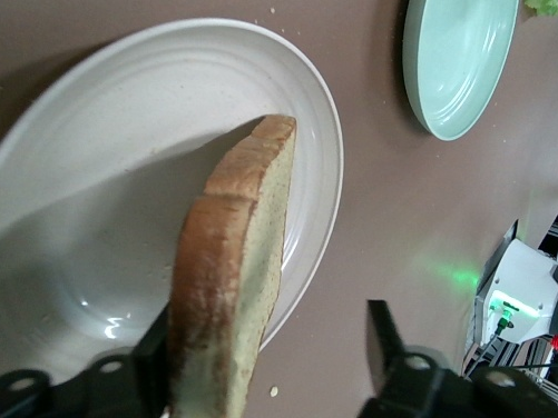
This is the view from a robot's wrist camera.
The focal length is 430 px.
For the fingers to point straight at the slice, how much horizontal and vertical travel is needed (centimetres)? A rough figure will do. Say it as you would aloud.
one centimetre left and four centimetres up
